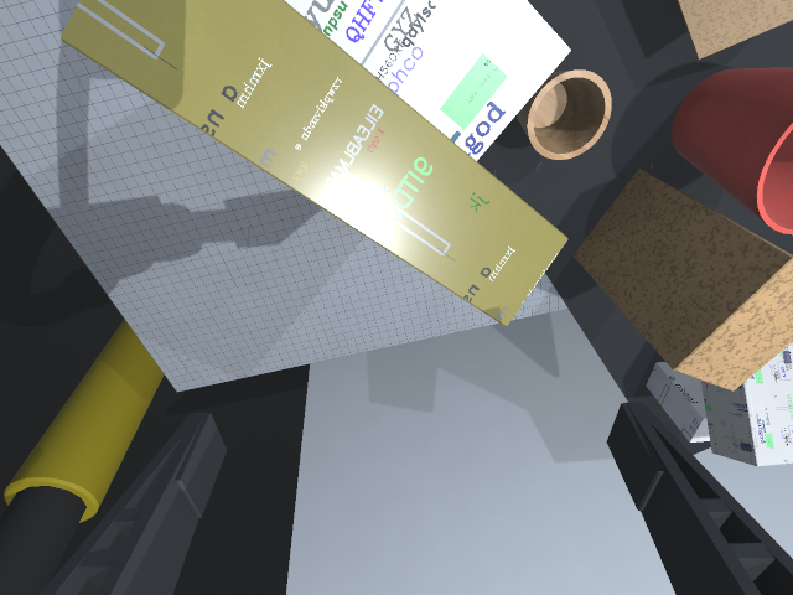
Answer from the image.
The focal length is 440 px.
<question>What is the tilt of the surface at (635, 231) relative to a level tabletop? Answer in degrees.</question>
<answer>90</answer>
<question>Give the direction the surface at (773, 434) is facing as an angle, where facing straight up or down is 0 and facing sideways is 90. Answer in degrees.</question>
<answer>41</answer>
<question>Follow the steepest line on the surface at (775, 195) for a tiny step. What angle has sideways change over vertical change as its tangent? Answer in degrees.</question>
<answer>8</answer>
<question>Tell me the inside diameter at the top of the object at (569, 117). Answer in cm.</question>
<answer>4.4</answer>
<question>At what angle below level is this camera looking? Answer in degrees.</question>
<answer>55</answer>
